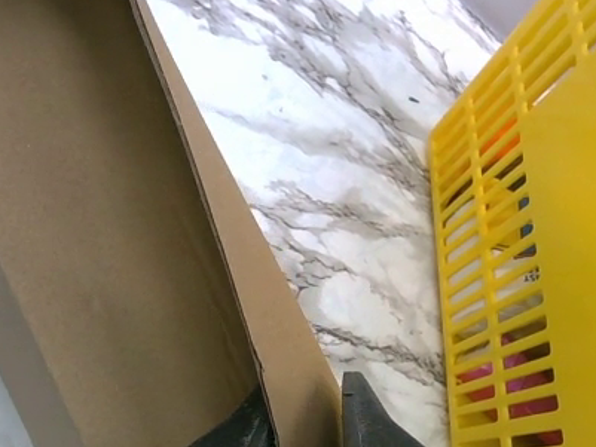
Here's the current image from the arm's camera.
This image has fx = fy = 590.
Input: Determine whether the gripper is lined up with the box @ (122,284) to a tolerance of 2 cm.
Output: no
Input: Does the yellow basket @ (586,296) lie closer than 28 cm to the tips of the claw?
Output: yes
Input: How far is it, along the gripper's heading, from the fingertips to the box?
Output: 2.5 cm ahead.
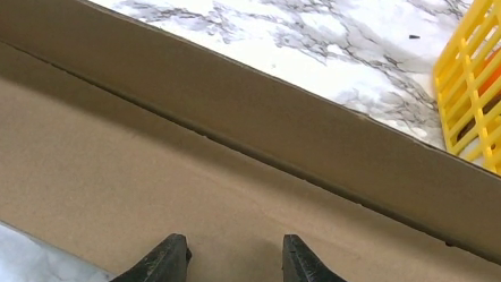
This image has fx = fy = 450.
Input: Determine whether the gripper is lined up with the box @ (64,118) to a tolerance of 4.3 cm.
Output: no
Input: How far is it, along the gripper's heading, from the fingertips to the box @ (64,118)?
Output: 4.2 cm ahead.
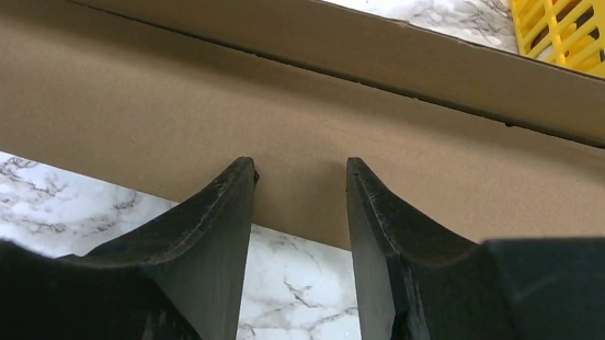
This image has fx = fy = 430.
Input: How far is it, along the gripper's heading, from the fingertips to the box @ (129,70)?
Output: 3.3 cm ahead.
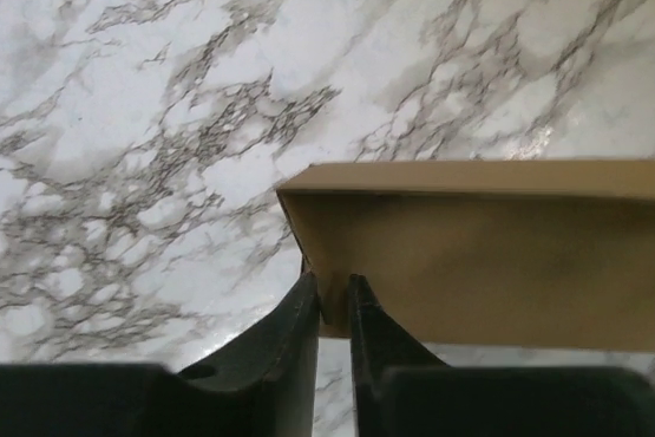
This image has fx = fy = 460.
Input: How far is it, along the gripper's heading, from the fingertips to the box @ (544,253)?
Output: 1.8 cm ahead.
